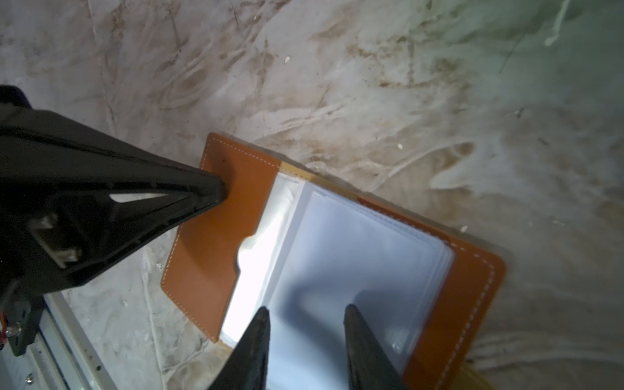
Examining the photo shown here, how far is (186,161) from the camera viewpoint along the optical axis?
0.496 ft

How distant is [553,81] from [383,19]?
2.72 inches

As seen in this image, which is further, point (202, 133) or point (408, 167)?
point (202, 133)

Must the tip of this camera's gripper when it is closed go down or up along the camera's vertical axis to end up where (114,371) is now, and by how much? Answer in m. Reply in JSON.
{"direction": "down", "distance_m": 0.086}

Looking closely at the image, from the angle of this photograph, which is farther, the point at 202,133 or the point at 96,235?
the point at 202,133

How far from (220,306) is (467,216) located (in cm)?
13.5

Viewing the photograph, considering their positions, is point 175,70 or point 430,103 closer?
point 430,103

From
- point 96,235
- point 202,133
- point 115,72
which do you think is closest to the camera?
point 96,235

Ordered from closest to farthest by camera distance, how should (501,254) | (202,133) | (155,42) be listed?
1. (501,254)
2. (202,133)
3. (155,42)

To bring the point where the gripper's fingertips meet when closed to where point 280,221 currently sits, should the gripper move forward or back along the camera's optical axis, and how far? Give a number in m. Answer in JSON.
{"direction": "forward", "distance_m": 0.020}

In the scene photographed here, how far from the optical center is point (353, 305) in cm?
9.4

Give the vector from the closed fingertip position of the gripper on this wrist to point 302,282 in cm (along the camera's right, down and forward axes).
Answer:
(-0.3, -1.0, 1.3)

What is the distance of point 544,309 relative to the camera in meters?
0.077

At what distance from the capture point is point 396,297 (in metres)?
0.091

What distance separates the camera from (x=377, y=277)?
94 millimetres

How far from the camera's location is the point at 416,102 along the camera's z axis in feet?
0.312

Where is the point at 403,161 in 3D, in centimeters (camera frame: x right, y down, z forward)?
(4.2, -1.3, 9.7)

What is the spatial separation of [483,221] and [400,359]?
0.203 feet

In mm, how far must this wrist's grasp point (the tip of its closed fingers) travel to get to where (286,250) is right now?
31

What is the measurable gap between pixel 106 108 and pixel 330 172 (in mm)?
217

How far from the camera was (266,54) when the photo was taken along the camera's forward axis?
0.127 meters

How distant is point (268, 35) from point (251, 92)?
0.103 feet

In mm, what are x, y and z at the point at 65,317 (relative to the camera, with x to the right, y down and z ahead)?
(-237, 113, 214)

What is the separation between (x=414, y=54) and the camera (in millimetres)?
96

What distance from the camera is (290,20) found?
4.78 inches

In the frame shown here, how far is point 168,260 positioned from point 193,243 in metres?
0.029

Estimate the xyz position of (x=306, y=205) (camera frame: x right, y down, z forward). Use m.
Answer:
(0.000, 0.005, 0.109)
